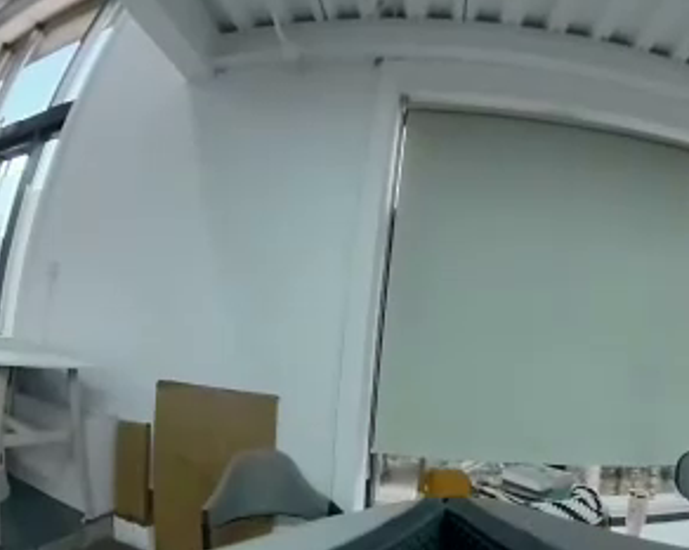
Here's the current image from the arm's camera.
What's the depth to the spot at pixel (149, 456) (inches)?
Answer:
Estimated at 60.3 inches.
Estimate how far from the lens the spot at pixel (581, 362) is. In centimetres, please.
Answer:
136.1 centimetres from the camera.
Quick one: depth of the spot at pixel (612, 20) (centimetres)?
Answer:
Its depth is about 127.5 centimetres.
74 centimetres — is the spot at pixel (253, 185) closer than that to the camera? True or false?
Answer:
false
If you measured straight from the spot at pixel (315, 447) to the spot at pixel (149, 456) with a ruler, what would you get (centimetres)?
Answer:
Around 83.8 centimetres, point to point.
